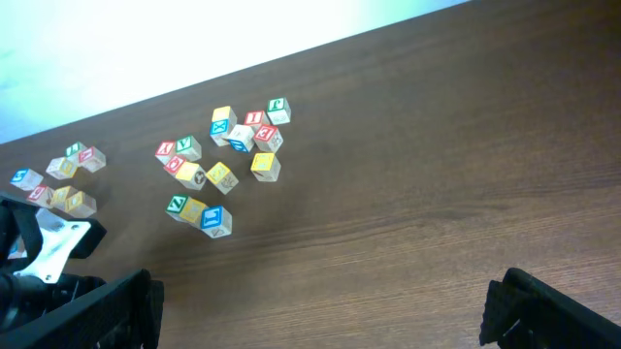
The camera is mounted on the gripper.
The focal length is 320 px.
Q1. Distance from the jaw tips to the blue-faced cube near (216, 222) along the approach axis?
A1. Approx. 27.8 centimeters.

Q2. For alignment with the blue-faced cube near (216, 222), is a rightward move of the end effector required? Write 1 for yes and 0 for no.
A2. 0

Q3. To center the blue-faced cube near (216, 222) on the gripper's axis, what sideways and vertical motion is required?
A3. 12.2 centimeters to the left, 16.0 centimeters down.

